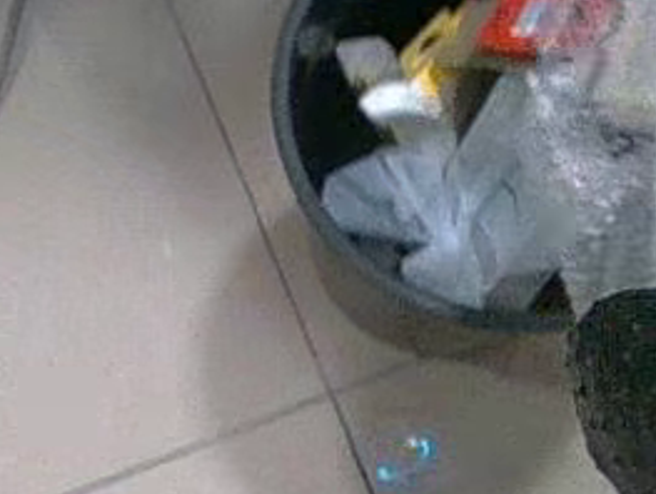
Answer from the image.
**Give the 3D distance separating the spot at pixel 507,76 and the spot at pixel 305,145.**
My estimate is 12 cm.

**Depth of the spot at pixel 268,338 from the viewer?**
That's 74 cm.

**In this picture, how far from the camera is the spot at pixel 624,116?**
The camera is 51 cm from the spot at pixel 624,116.

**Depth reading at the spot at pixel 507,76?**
59 cm.

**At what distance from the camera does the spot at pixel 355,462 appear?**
72 cm or so.

